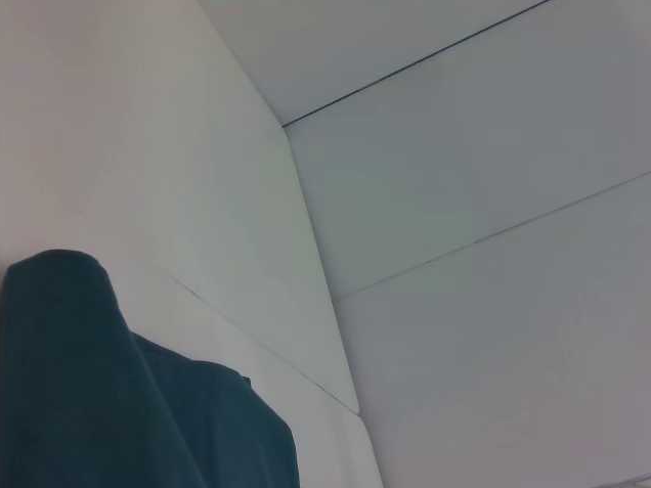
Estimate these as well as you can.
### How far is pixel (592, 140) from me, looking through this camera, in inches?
37.4in

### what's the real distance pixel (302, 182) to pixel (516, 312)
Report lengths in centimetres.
45.0cm

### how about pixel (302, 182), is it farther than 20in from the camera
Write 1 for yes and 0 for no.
1

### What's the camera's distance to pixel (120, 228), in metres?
0.442m

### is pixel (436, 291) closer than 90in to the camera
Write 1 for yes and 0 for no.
1

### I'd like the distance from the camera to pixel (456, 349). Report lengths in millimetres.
894mm

